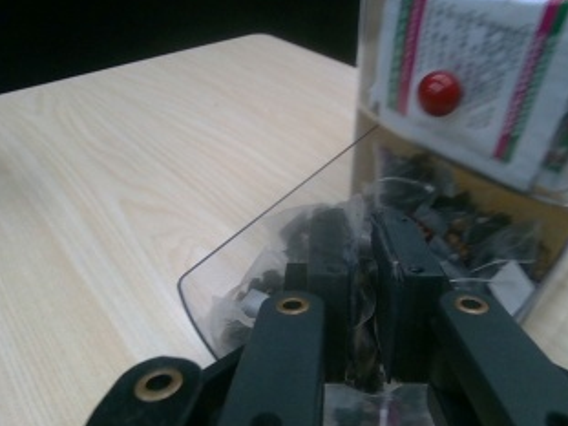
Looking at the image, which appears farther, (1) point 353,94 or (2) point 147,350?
(1) point 353,94

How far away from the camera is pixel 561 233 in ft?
0.555

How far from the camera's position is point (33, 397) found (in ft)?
0.691

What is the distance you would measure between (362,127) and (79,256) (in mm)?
209

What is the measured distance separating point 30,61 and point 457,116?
0.683m

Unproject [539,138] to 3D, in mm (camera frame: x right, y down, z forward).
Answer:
(93, -27, 135)

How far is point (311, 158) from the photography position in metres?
0.367

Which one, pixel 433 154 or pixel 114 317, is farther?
pixel 114 317

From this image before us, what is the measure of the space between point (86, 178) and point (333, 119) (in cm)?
24.1

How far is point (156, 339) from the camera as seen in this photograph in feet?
0.761

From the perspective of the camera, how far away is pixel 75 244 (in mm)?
293

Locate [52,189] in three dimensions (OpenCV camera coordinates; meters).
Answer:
(-0.189, -0.020, 0.344)

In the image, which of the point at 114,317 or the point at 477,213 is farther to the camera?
the point at 114,317

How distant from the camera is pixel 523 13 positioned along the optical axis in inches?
4.74

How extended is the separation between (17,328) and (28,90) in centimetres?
35.7

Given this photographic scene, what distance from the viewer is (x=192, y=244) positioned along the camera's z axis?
0.289 meters

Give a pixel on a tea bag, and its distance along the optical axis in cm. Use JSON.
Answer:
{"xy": [362, 311], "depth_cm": 9.0}

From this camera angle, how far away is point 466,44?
138 millimetres
